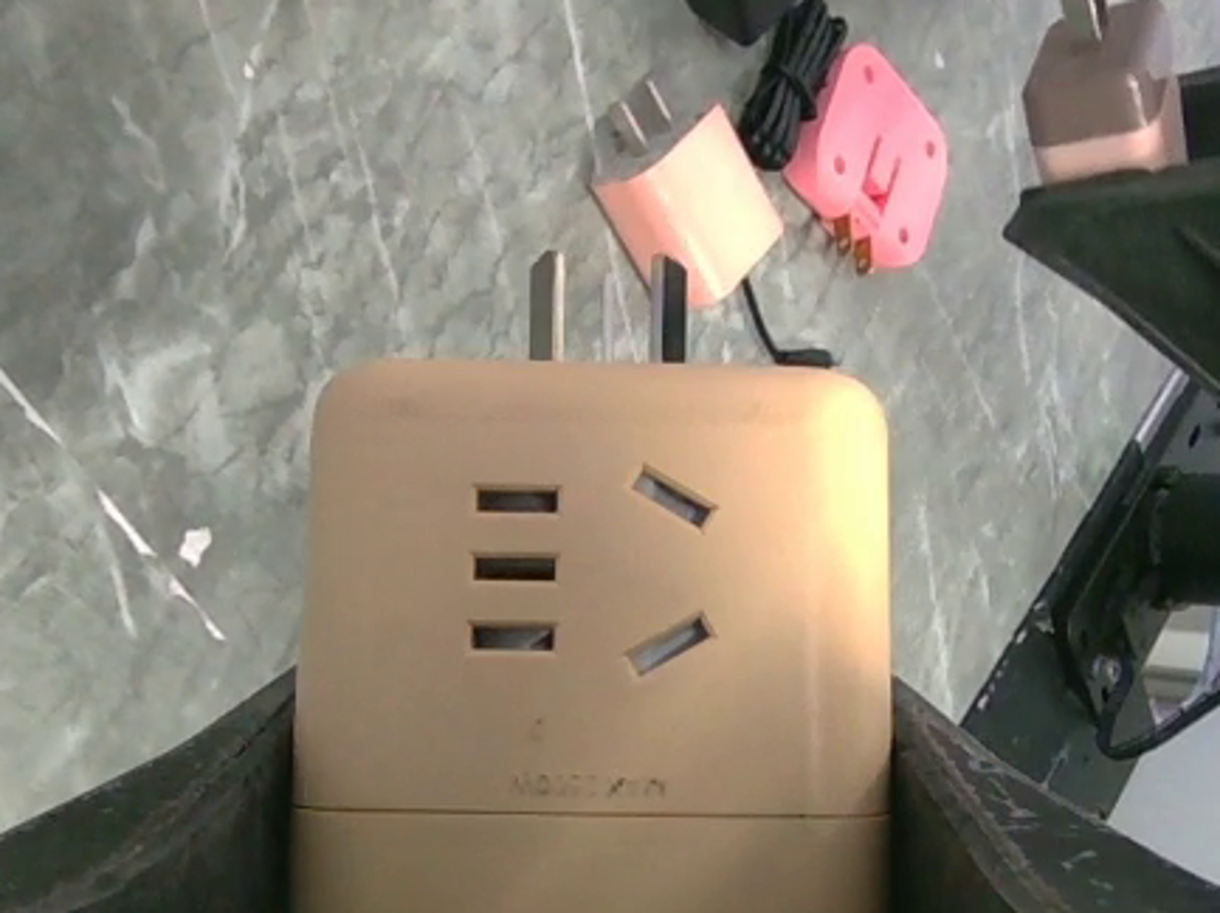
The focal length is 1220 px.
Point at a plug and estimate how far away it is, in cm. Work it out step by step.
Location: (593, 717)
Endpoints: (300, 663), (888, 673)
Span in the image = √((888 - 300)² + (673 - 663)²) = 588 px
Physical span ≈ 5.5 cm
Depth = focal length × physical span / span in the image = 1220 × 5.5 / 588 = 11.4 cm
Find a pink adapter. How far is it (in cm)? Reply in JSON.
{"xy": [869, 173], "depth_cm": 40.2}
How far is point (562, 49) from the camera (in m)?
0.33
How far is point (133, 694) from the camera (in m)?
0.26
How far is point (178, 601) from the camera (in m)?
0.26
